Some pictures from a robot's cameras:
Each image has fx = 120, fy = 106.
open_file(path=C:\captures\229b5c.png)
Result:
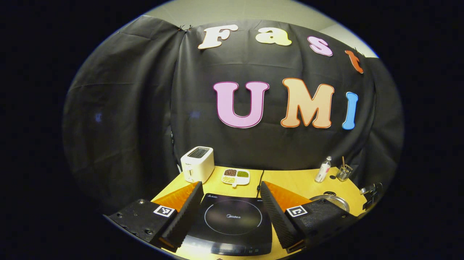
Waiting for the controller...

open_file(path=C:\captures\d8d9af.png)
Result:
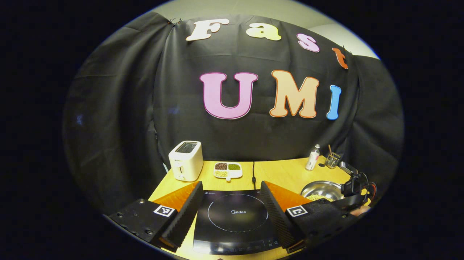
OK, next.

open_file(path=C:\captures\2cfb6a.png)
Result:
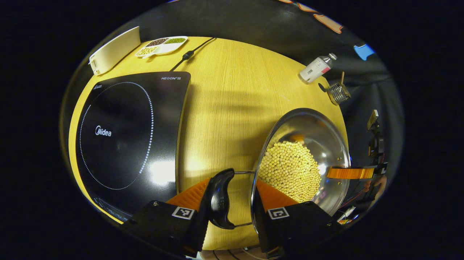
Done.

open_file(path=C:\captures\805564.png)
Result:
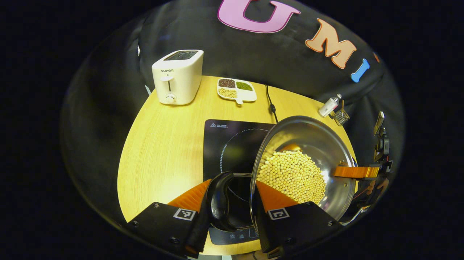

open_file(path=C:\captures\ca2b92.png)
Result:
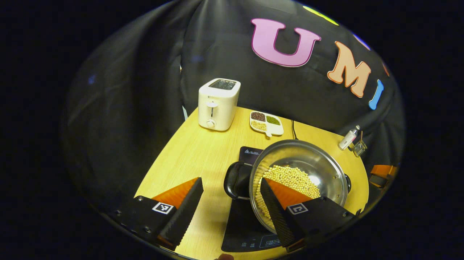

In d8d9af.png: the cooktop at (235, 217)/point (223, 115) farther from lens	point (223, 115)
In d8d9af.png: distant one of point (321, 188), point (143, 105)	point (143, 105)
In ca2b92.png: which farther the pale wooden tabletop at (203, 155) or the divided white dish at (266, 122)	the divided white dish
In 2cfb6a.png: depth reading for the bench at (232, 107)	8.3 in
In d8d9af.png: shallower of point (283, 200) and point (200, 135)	point (283, 200)
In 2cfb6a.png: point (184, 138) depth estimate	6.8 in
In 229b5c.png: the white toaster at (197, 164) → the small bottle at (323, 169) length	26.5 in
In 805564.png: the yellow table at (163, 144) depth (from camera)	8.3 in
